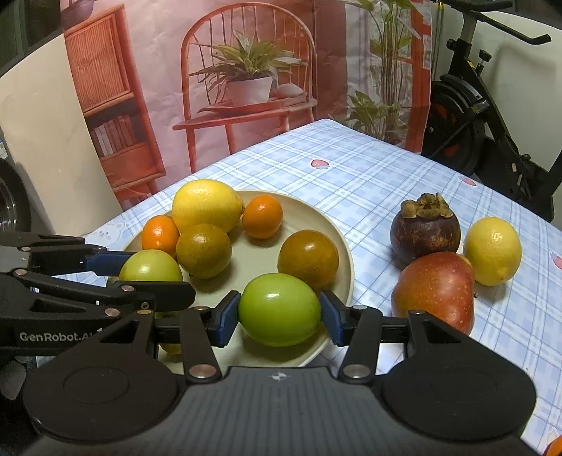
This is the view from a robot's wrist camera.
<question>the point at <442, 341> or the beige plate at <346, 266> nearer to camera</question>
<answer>The point at <442, 341></answer>
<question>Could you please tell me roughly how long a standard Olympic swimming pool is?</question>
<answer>50 metres</answer>
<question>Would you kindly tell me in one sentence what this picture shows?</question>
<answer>It shows a black robotic gripper grasping a green fruit above a plate of colourful fruit on a checked tablecloth.</answer>
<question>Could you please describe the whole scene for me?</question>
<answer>A black gripper is holding a round green fruit over a plate of assorted fruit on a table with a blue and white checked cloth. More fruit sits on the cloth to the right of the plate. In the background there are a red chair with a potted plant on it, a reddish shelf unit and a black exercise bike.</answer>
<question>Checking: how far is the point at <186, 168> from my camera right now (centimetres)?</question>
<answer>83.2 cm</answer>
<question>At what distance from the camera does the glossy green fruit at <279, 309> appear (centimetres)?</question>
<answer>12.4 cm</answer>
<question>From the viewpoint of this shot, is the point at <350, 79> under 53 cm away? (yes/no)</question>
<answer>No</answer>
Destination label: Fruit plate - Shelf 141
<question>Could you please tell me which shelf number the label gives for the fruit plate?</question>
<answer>The label gives shelf 141.</answer>
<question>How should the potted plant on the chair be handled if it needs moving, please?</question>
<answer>Please lift it by its pot with a steady grip and keep it upright.</answer>
